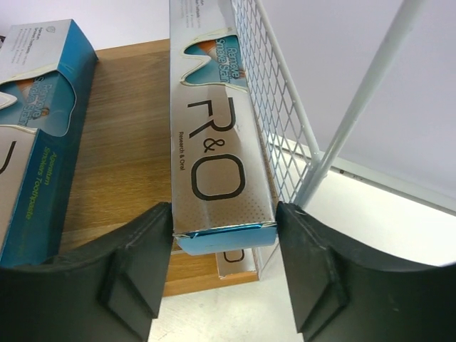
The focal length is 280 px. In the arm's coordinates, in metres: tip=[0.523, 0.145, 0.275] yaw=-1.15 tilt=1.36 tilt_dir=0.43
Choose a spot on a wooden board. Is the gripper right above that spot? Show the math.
Wooden board: at (122, 178)
Where the gripper would land: (221, 205)
Gap right in the picture ≈ -0.066 m
Gap up in the picture ≈ 0.027 m
Picture right, in the arm's axes = (cos(yaw), sin(yaw)) = (cos(-1.15), sin(-1.15)) = (0.408, -0.913)
Picture up, in the arm's axes = (-sin(yaw), cos(yaw)) = (0.913, 0.408)
Move = gap right · picture right + gap up · picture up = -0.066 · (0.408, -0.913) + 0.027 · (0.913, 0.408) = (-0.002, 0.071) m
New position = tip + move = (0.523, 0.145) + (-0.002, 0.071) = (0.521, 0.216) m
Distance to move = √((-0.002)² + 0.071²) = 0.071 m
Lined up (within 0.02 m)? 0.071 ≥ 0.02, so no
